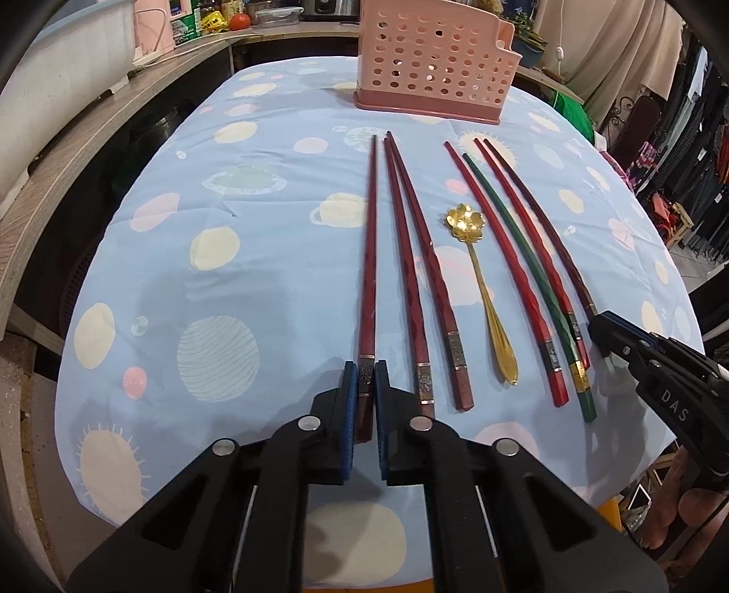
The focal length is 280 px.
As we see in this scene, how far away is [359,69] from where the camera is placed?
0.756 feet

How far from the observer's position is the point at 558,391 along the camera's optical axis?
123mm

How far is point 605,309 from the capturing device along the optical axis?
15.8cm

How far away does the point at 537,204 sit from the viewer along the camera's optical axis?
206 millimetres

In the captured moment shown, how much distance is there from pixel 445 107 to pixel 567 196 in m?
0.17

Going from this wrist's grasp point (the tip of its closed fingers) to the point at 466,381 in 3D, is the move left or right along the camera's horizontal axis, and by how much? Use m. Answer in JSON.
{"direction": "right", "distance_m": 0.050}

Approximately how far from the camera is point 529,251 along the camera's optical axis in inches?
6.78

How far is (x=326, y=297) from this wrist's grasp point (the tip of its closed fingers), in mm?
42

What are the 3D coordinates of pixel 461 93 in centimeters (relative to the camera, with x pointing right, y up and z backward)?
(10.9, 22.9, -24.3)

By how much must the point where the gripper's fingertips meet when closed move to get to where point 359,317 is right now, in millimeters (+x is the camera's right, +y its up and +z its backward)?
(-3, 24, -11)

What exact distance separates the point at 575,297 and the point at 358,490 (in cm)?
18.6

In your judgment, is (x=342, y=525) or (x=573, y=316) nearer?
(x=342, y=525)

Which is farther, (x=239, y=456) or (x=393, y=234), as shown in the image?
(x=393, y=234)

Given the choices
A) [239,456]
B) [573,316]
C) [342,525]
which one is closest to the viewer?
[239,456]

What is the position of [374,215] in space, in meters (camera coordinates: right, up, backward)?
(0.006, 0.052, -0.176)

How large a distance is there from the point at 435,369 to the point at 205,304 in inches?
5.01

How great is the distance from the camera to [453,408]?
0.12 metres

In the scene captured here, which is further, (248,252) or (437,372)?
(248,252)

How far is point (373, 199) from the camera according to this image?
183 mm

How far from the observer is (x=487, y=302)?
0.498 ft

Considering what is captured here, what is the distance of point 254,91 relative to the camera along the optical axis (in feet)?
0.94

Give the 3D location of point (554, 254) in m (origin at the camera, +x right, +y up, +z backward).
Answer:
(0.145, 0.032, -0.178)

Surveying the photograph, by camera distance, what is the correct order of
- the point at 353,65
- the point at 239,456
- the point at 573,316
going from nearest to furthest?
the point at 239,456 < the point at 573,316 < the point at 353,65

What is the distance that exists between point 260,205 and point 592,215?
31.3 centimetres

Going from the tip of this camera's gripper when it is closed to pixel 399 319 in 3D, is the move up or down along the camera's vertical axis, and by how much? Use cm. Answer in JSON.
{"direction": "up", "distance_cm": 2.3}

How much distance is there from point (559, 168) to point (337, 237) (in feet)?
0.93

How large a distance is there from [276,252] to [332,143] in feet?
0.41
